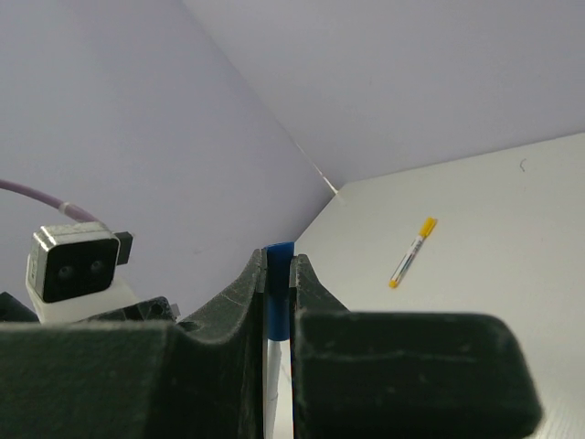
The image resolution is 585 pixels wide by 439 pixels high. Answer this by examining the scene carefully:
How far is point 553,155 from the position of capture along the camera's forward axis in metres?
0.512

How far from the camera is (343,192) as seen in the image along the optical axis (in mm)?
931

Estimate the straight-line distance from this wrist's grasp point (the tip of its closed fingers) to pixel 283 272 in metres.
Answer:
0.030

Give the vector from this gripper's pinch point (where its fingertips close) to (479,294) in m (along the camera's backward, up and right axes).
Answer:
(-0.261, -0.072, 0.210)

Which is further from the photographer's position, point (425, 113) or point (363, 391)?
point (425, 113)

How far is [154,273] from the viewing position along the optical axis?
75.8 cm

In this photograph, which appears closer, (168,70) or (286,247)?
(286,247)

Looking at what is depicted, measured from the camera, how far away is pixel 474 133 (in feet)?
2.056

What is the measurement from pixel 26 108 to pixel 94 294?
616 millimetres

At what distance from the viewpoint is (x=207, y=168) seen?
834mm

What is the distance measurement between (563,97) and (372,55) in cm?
30.3

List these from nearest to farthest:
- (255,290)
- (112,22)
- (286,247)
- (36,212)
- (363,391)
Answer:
(363,391) → (255,290) → (286,247) → (36,212) → (112,22)

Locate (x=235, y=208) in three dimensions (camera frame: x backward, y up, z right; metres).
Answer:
(-0.863, 0.019, -0.154)

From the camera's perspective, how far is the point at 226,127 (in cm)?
86.6

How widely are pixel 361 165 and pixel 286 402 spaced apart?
2.856 ft

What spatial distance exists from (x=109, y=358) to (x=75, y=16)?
2.959ft

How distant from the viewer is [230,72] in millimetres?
882

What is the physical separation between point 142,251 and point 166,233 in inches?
2.42

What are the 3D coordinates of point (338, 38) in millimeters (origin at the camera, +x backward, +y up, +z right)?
(-656, 326, 72)

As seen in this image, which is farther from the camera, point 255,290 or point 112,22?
point 112,22

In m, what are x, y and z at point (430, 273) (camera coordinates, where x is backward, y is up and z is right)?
(-0.489, -0.077, 0.178)

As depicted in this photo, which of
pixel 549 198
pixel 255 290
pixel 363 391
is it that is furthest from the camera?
pixel 549 198

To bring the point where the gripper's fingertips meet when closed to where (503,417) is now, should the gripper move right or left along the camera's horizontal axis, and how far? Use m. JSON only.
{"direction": "right", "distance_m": 0.020}

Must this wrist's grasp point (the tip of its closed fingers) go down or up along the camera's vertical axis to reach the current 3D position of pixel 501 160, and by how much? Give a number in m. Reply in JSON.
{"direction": "up", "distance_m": 0.109}

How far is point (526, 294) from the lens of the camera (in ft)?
1.220

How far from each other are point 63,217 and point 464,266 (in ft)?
2.270

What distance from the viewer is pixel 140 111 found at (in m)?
0.764
